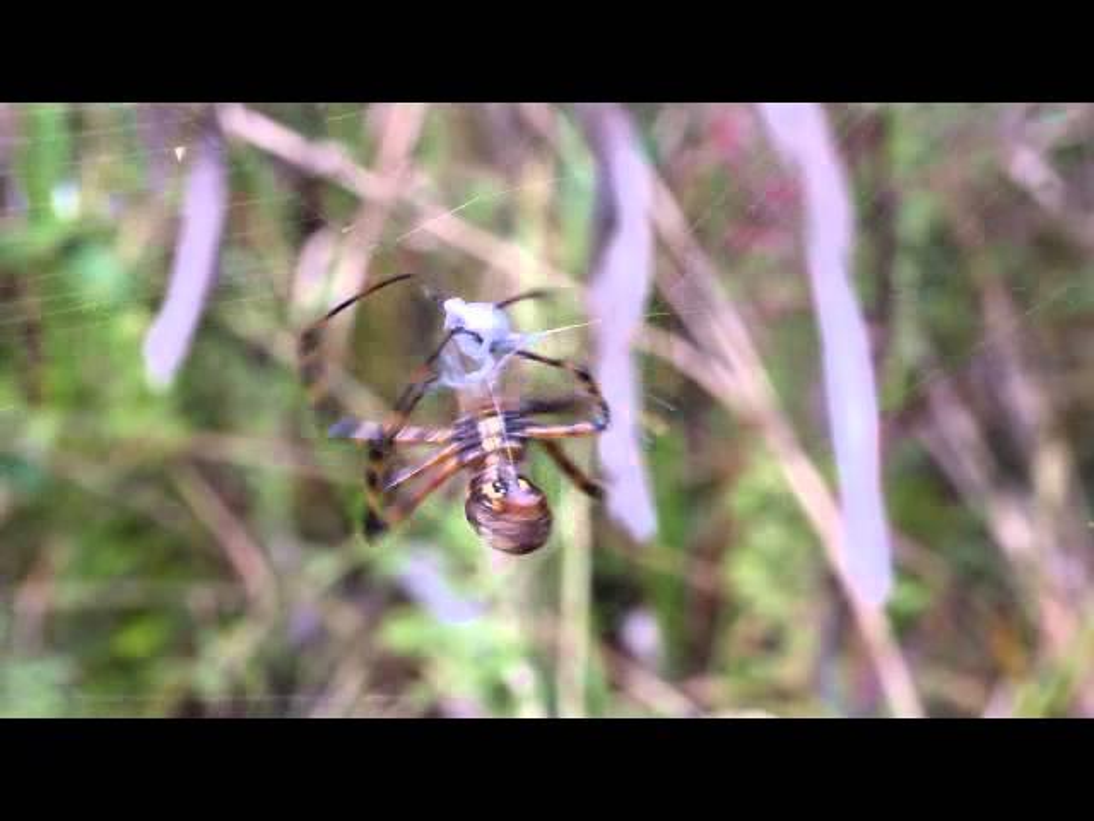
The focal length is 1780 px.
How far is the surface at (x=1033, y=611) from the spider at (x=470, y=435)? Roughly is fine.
Roughly 17 cm.
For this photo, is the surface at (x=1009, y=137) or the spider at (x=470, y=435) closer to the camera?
The spider at (x=470, y=435).
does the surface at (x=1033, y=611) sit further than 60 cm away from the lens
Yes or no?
No.
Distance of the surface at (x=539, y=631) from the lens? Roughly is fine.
Roughly 36 cm.
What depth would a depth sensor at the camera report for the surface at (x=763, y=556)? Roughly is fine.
Roughly 39 cm.
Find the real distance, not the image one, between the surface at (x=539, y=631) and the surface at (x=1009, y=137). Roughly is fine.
Roughly 14 cm.
